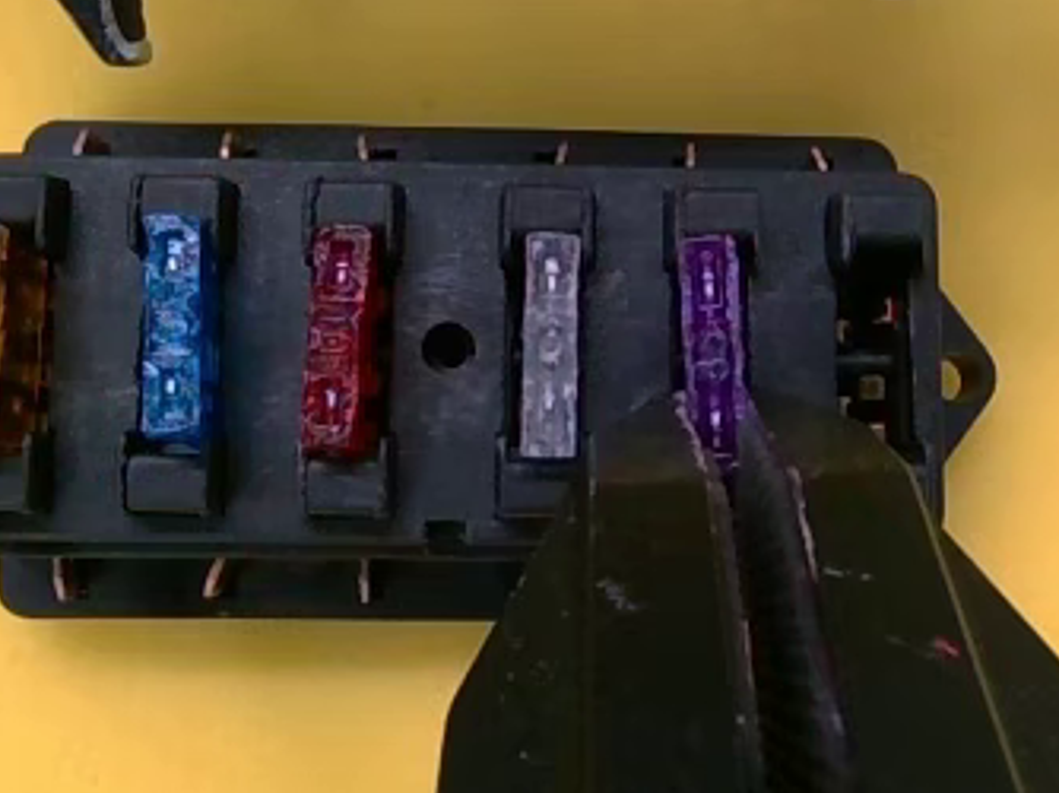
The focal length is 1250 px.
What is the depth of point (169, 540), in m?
0.11
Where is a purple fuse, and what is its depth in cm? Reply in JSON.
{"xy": [708, 258], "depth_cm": 10.9}
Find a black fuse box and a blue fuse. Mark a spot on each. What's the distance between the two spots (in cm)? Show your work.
Black fuse box: at (93, 521), depth ≈ 10.7 cm
Blue fuse: at (179, 312), depth ≈ 10.5 cm
Offset across the image ≈ 2.0 cm
Depth offset = 10.7 - 10.5 = 0.2 cm
Total distance = sqrt(offset across the image^2 + depth offset^2) = sqrt(2.0^2 + 0.2^2) = 2.0 cm
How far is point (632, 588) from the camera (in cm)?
6.9
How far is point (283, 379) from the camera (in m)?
0.11
